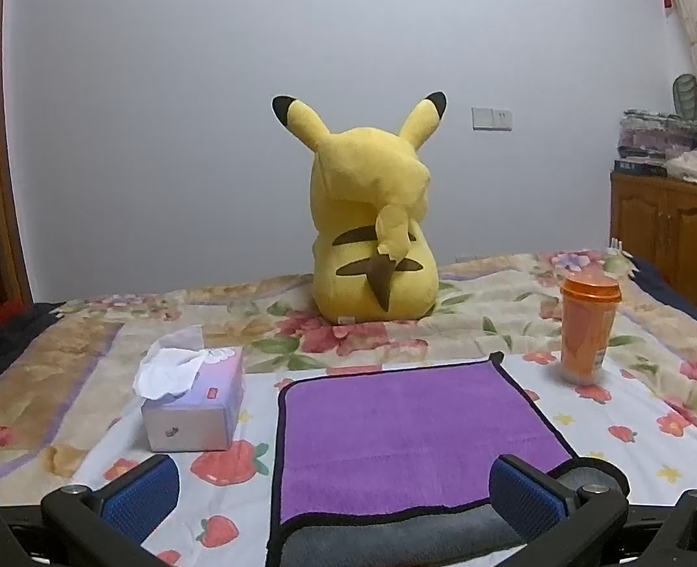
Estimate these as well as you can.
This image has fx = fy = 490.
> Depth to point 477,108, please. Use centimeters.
Point 477,108 sits about 182.5 centimeters away.
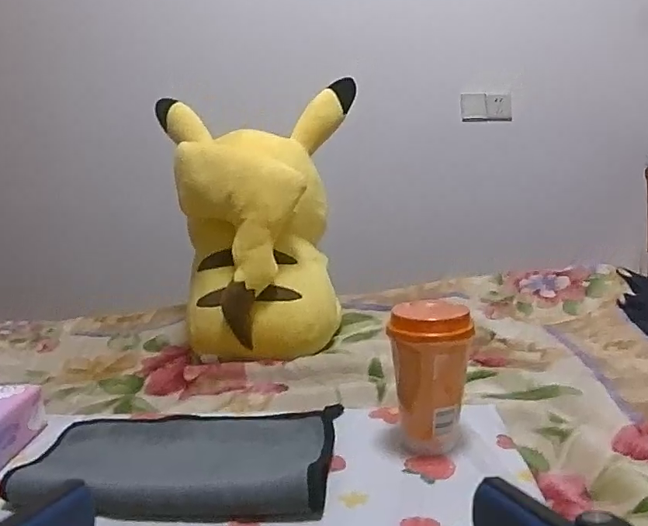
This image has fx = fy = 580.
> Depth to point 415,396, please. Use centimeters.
Point 415,396 sits about 51.7 centimeters away.
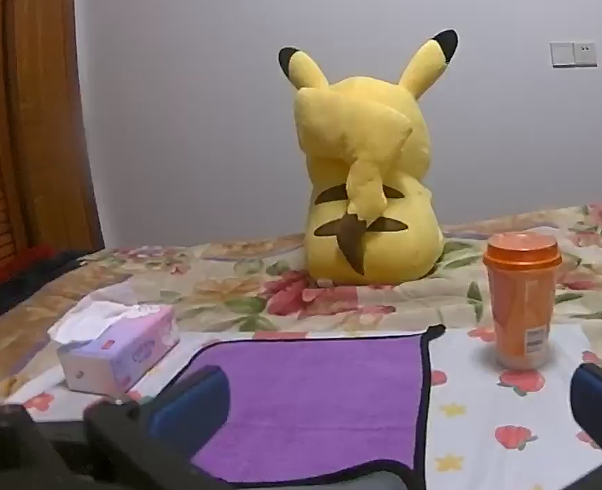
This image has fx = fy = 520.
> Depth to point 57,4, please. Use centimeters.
Point 57,4 sits about 186.6 centimeters away.
